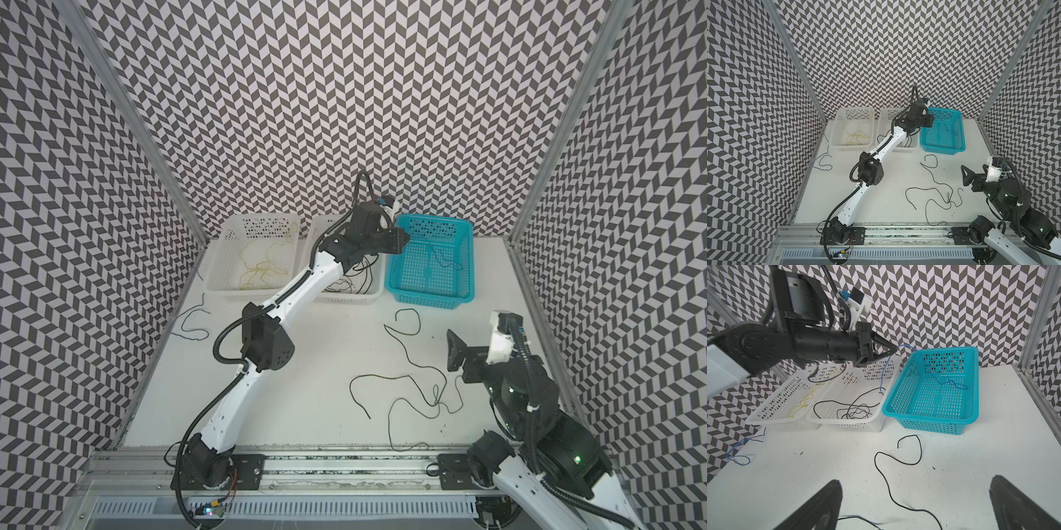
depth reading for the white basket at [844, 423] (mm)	484
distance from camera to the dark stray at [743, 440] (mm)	776
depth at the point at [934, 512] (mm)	311
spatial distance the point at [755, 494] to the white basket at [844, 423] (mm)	391
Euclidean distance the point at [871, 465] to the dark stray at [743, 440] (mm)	658
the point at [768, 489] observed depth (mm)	560
